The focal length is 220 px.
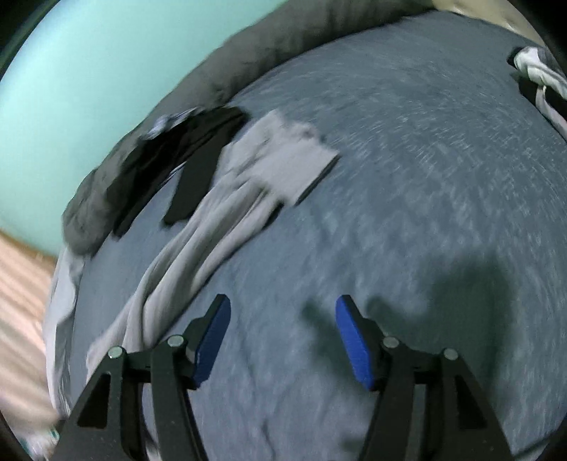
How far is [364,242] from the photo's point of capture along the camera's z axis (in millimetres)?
169

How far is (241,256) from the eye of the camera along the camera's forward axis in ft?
0.762

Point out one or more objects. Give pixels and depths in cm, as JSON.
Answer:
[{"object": "grey sleeve", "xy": [220, 220], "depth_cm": 23.4}]

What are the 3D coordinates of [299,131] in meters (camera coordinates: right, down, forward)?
(0.020, -0.135, 0.243)

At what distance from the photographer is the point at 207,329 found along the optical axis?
0.082m

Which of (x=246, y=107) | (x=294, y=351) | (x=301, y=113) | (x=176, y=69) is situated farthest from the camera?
(x=176, y=69)

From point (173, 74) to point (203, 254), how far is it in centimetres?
88.4

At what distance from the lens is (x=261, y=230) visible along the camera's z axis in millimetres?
234

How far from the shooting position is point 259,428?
0.138m

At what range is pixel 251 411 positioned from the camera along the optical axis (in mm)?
149

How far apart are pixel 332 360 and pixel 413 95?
322 millimetres

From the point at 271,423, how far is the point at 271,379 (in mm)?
44

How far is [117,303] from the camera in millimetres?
374

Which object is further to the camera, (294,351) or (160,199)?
(160,199)

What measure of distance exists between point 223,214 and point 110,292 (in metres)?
0.477

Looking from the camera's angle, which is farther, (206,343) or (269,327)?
(269,327)

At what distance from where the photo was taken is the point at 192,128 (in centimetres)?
45.1

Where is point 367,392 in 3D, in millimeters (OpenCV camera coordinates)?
(59, 106, 117)
